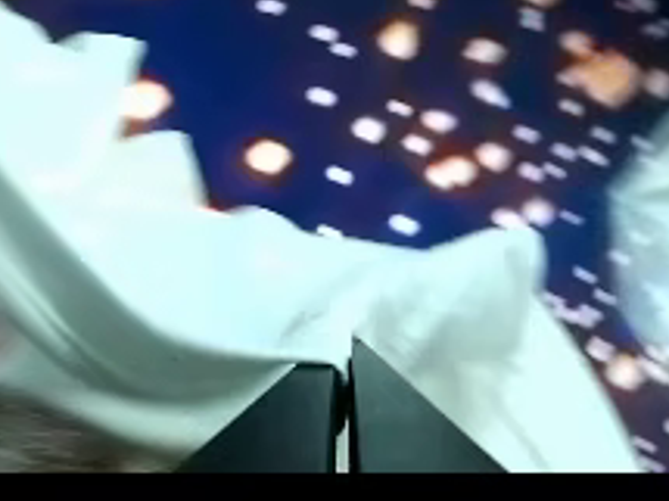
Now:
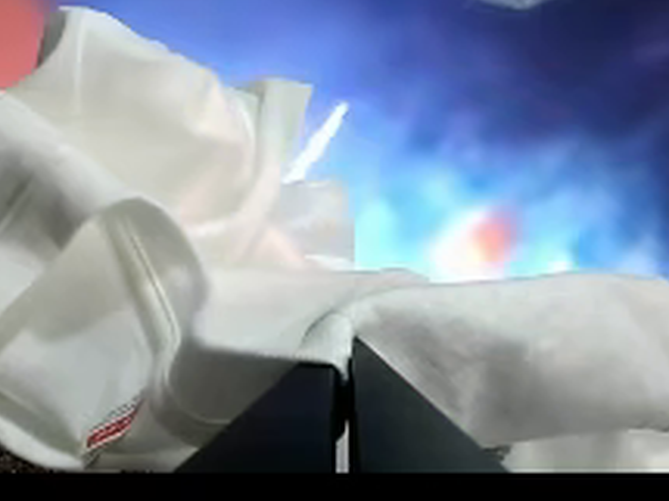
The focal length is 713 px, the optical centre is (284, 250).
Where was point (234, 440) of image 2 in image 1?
on the gripper
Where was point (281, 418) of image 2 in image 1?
on the gripper
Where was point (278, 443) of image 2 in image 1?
on the gripper
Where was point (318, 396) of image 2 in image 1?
on the gripper
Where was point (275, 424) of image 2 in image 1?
on the gripper
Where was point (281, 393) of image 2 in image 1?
on the gripper
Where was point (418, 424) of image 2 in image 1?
on the gripper
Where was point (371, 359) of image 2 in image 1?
on the gripper
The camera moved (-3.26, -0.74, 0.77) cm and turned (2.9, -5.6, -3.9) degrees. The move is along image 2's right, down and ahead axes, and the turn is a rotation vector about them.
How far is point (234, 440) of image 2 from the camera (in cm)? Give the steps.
In image 1: it moves with the camera, so can't triangulate
Depth by eye ≈ 11.2 cm
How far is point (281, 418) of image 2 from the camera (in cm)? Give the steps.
In image 1: it moves with the camera, so can't triangulate
Depth by eye ≈ 12.0 cm
